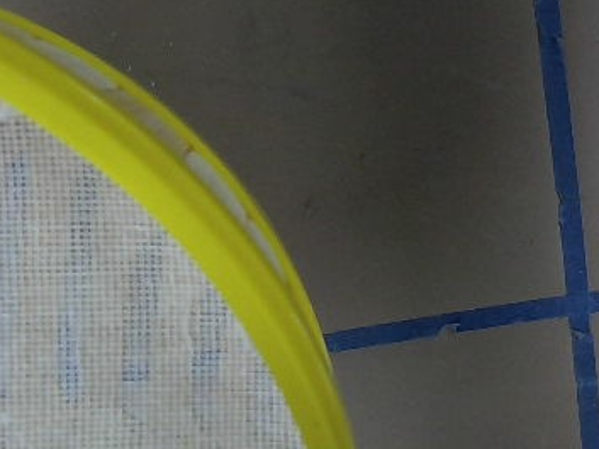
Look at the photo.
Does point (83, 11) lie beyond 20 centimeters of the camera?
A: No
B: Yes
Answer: B
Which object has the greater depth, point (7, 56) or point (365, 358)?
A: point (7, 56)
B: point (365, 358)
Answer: B
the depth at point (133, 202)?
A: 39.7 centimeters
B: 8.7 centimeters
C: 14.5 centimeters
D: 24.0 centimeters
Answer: C
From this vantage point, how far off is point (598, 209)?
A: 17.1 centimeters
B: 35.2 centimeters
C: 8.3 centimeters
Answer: B
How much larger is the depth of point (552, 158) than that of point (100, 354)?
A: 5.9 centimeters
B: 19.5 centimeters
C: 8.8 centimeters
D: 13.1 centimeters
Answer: B
